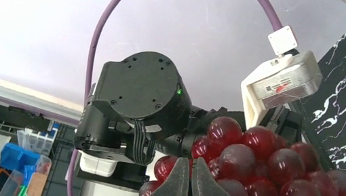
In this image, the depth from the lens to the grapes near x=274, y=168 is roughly 15.1cm.
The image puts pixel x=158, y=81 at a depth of 21.9cm.
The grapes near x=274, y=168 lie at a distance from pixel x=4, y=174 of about 299.1cm.
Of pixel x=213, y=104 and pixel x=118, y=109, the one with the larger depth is pixel x=213, y=104.
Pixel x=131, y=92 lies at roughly 22.0cm from the camera.
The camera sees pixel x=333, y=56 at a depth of 63.5cm.
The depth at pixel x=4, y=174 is 263.6cm.
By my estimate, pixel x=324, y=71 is 63.8cm from the camera.
